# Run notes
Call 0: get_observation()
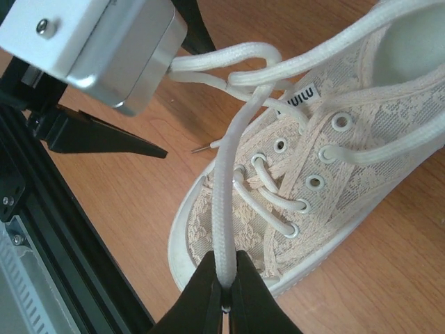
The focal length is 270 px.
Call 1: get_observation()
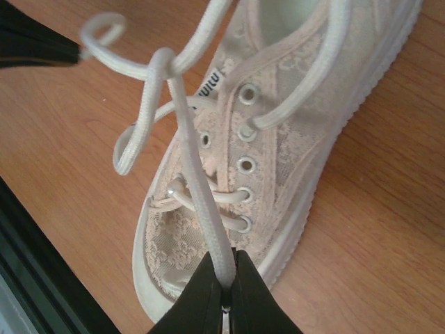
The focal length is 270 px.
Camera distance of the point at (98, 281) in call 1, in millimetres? 247
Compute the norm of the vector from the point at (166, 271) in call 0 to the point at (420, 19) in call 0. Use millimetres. 240
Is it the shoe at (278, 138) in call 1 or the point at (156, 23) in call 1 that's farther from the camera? point at (156, 23) in call 1
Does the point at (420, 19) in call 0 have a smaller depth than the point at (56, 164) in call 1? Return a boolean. true
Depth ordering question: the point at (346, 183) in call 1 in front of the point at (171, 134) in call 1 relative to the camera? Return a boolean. true
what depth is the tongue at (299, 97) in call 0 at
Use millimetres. 143
